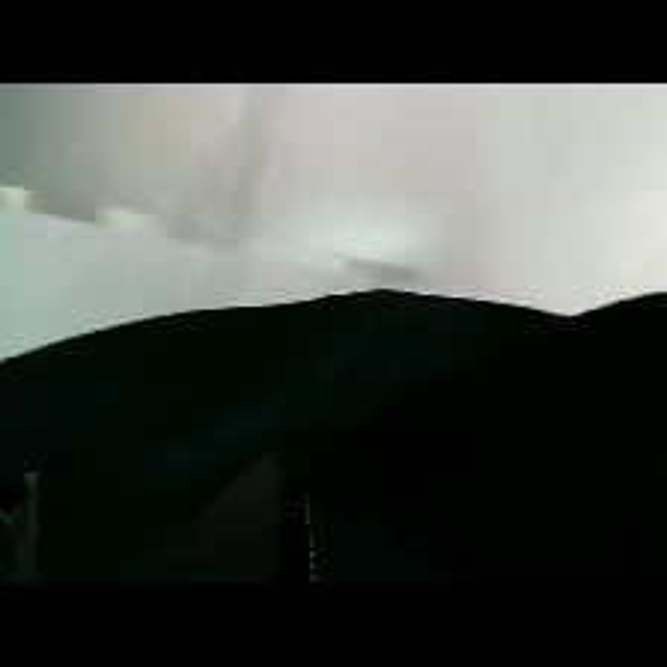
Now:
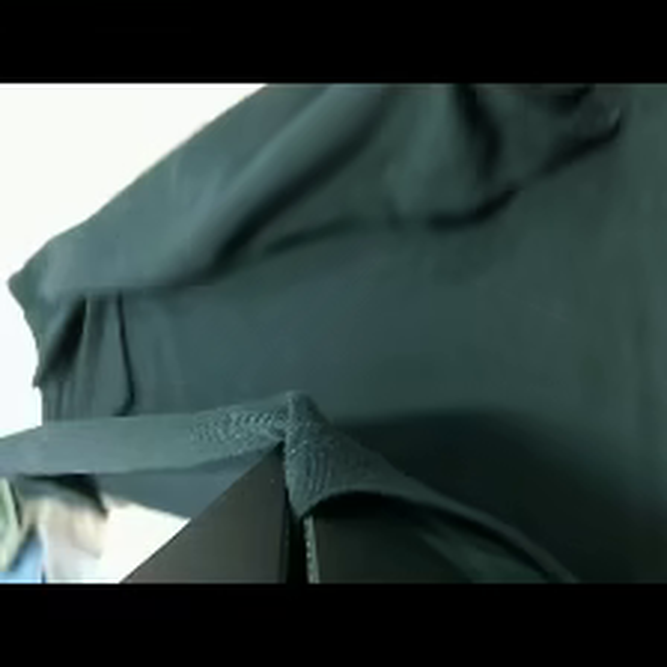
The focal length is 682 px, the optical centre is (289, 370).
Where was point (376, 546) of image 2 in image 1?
on the gripper
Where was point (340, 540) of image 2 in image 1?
on the gripper
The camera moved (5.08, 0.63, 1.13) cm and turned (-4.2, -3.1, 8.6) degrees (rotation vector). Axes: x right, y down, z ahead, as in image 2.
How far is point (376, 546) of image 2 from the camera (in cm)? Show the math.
In image 1: it moves with the camera, so can't triangulate
Estimated depth ≈ 13.3 cm
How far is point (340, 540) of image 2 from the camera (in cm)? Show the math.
In image 1: it moves with the camera, so can't triangulate
Estimated depth ≈ 13.7 cm
